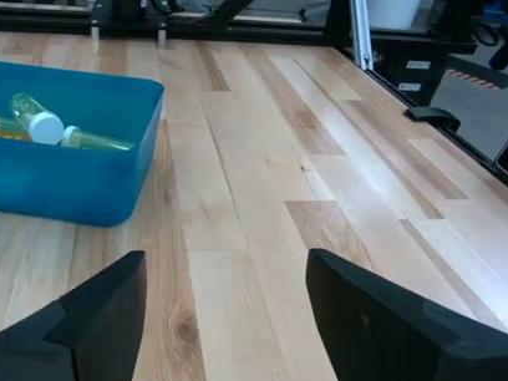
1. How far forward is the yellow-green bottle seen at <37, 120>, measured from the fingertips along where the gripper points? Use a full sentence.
Measured along the approach axis, the fingertips are short of the yellow-green bottle seen at <37, 120> by 211 millimeters.
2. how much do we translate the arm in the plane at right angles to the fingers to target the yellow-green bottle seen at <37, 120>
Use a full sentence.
For a straight-on approach to the yellow-green bottle seen at <37, 120>, shift the end effector 130 millimeters left and 7 millimeters up.
